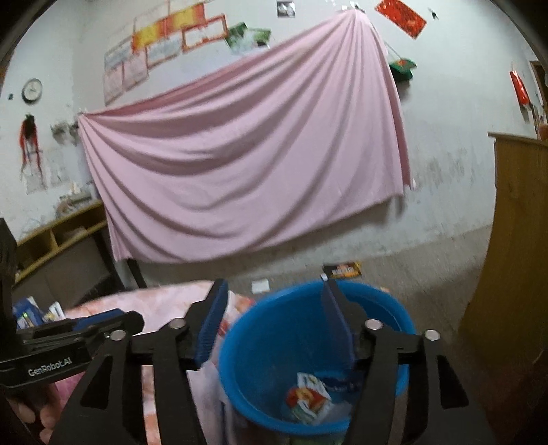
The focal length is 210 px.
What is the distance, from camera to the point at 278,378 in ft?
1.16

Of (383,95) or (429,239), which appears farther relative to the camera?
(429,239)

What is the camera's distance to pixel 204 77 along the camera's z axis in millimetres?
815

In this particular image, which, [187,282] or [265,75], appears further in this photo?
[187,282]

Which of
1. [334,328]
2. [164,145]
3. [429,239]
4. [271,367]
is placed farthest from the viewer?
[429,239]

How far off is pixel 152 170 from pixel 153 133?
0.20 metres

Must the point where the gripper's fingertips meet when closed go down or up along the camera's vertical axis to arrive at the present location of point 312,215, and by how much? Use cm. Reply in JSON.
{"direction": "up", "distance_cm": 9.6}

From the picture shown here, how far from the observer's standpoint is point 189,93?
2.762ft

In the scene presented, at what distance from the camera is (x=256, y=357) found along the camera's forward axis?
0.31m

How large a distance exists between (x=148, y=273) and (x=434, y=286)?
1.74 m

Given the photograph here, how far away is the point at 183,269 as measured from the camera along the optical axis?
124.8 centimetres

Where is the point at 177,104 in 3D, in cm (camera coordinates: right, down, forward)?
(-47.6, -62.7, 86.0)

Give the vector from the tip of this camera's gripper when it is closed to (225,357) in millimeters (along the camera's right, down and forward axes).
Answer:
(-64, 140, 113)

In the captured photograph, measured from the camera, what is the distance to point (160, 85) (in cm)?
86.6

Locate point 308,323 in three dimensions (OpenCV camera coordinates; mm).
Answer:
(68, 180, 363)

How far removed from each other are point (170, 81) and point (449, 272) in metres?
1.85

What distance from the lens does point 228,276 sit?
4.088 feet

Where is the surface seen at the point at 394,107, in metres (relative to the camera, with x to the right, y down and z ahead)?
(0.599, -0.591, 0.778)

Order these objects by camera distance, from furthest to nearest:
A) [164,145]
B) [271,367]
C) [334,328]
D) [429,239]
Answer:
[429,239] → [164,145] → [271,367] → [334,328]

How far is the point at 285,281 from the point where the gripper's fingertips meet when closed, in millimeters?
1050

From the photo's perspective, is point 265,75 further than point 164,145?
No

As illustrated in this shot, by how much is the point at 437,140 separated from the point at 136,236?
1.88 m

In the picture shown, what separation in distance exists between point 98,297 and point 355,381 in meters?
1.60

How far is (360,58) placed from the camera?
722 millimetres

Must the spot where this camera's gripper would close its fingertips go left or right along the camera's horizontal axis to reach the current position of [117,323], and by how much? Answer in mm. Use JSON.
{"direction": "left", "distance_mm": 111}

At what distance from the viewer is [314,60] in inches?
30.30

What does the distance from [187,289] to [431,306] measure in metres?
0.95
